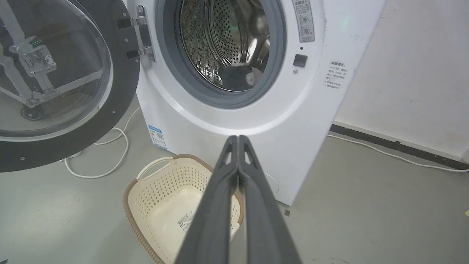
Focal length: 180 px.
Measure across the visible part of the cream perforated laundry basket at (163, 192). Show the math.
True size ≈ 26.0 cm
Edge pixels: (142, 244), (180, 154)
Size in pixels = √((180 − 142)² + (244 − 154)²) = 98 px
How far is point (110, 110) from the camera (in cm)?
45.7
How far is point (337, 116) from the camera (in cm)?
89.8
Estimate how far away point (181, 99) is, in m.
0.57
